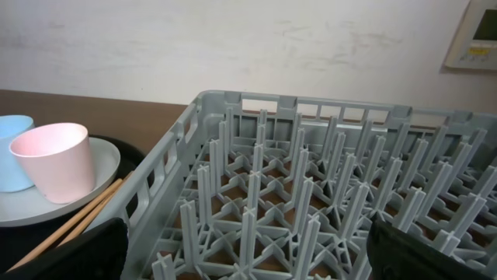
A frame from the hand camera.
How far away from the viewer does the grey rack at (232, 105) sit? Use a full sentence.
From where the picture was taken, the grey rack at (232, 105) is about 437 millimeters away.
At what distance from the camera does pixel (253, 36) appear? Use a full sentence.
Pixel (253, 36) appears at a camera distance of 542 millimeters.
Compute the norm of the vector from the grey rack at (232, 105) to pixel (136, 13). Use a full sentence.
The segment joining the grey rack at (232, 105) and pixel (136, 13) has a length of 328 millimeters.
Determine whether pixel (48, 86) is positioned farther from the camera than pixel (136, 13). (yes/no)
Yes.
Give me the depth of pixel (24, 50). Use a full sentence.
The range from the camera to pixel (24, 50) is 626 millimeters.
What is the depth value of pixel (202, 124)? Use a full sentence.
From the lens, pixel (202, 124) is about 420 millimeters away.
